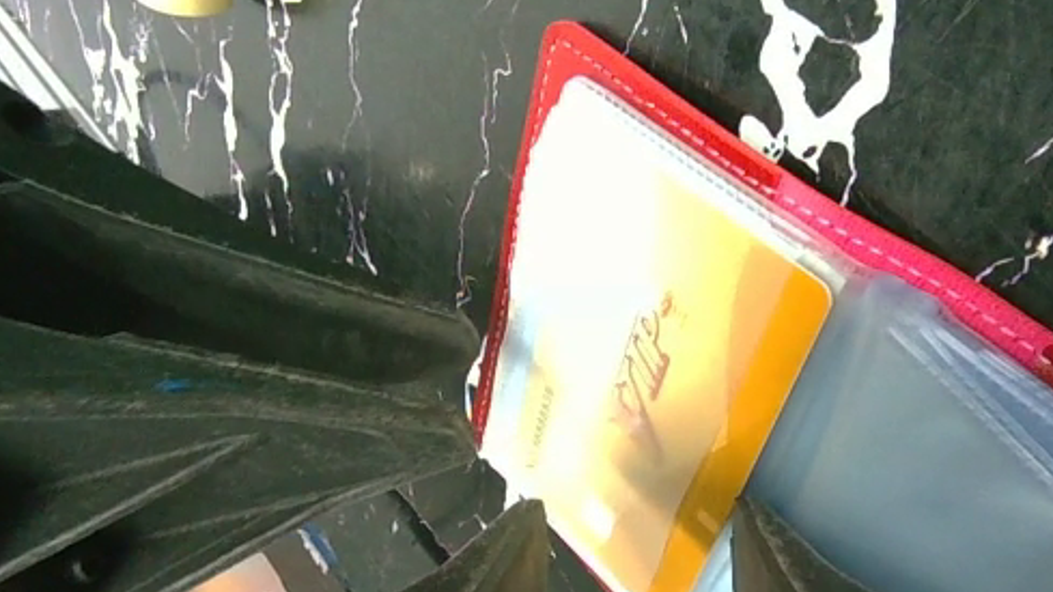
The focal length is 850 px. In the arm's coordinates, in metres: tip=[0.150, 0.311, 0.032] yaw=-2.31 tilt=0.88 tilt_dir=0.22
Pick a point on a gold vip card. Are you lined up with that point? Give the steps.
Gold vip card: pixel (662, 319)
Spot straight below the gripper: (676, 501)
Offset right in the image ≈ -0.003 m
Offset up in the image ≈ 0.035 m
Image right, in the arm's axes = (cos(yaw), sin(yaw)) = (cos(-2.31), sin(-2.31)) = (-0.674, -0.739)
Image up, in the arm's axes = (-sin(yaw), cos(yaw)) = (0.739, -0.674)
Move = offset right · image right + offset up · image up = -0.003 · (-0.674, -0.739) + 0.035 · (0.739, -0.674) = (0.028, -0.021) m
New position = tip + move = (0.150, 0.311) + (0.028, -0.021) = (0.178, 0.290) m
Distance to move = √(0.028² + (-0.021)²) = 0.035 m
Lined up (within 0.02 m)? 0.035 ≥ 0.02, so no
